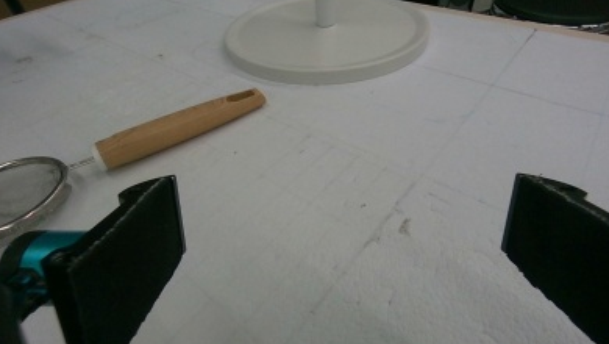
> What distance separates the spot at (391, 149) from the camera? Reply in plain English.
218 mm, roughly.
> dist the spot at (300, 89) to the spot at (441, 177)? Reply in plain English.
Just about 137 mm.
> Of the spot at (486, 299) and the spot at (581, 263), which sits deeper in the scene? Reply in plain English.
Probably the spot at (486, 299).
